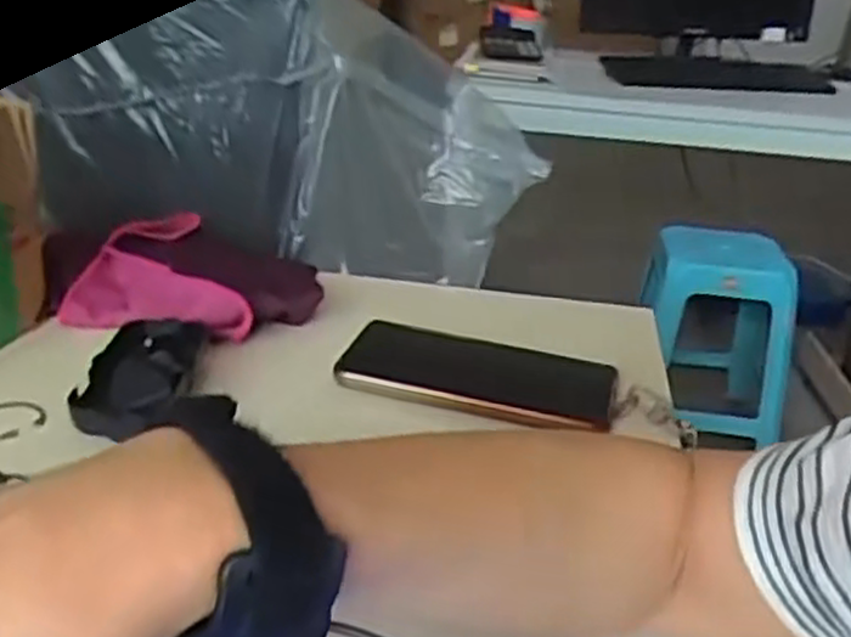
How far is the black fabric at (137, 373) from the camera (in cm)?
50.5
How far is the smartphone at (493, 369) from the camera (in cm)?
54.5
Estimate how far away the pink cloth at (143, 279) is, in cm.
62.7
